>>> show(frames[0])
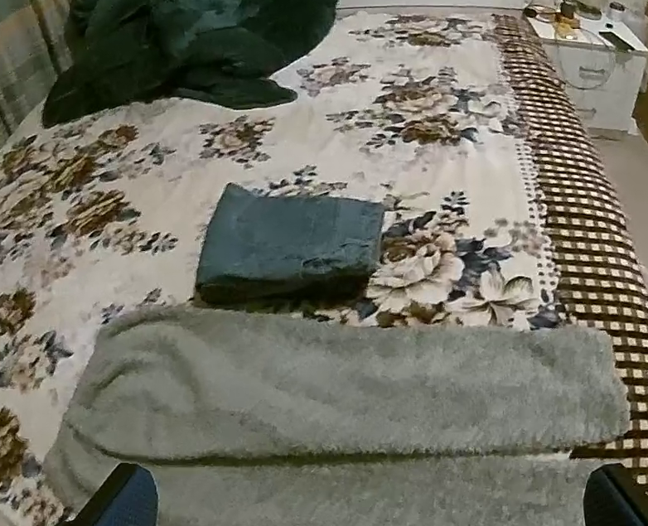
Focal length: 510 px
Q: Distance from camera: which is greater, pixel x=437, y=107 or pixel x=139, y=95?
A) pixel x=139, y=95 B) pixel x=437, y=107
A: A) pixel x=139, y=95
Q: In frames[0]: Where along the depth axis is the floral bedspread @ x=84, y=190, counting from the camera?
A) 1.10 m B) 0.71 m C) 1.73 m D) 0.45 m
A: A) 1.10 m
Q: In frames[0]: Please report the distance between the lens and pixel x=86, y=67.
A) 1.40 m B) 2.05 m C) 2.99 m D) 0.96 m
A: A) 1.40 m
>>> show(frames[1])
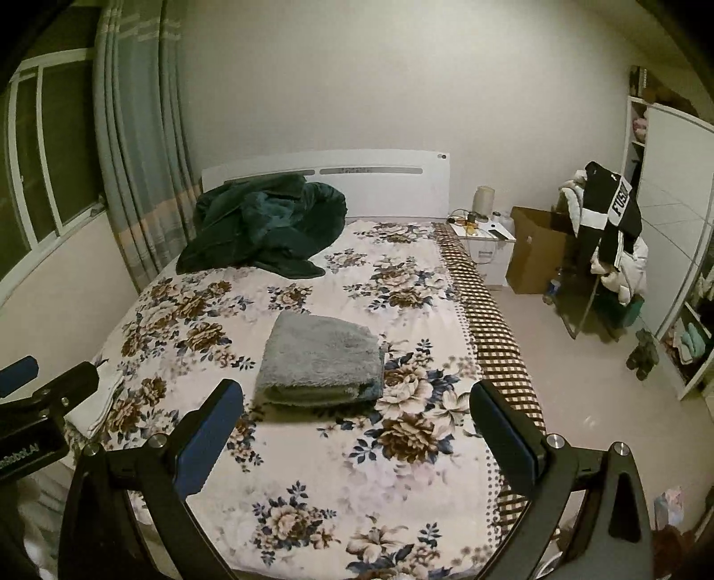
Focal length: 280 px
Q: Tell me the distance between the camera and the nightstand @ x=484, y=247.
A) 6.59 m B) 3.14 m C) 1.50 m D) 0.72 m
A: C) 1.50 m
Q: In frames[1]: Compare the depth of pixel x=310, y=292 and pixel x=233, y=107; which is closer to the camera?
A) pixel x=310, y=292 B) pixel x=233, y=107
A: A) pixel x=310, y=292
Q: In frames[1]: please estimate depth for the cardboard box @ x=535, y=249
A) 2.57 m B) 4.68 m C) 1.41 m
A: C) 1.41 m
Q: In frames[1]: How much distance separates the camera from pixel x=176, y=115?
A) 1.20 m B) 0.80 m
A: A) 1.20 m
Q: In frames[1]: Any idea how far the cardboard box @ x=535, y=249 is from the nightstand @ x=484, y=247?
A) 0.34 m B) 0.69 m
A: A) 0.34 m
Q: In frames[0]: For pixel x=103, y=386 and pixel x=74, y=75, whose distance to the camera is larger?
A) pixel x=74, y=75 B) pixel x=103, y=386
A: A) pixel x=74, y=75
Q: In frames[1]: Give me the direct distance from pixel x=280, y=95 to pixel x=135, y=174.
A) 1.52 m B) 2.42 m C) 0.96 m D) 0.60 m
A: C) 0.96 m
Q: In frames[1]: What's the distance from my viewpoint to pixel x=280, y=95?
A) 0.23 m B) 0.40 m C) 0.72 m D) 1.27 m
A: D) 1.27 m
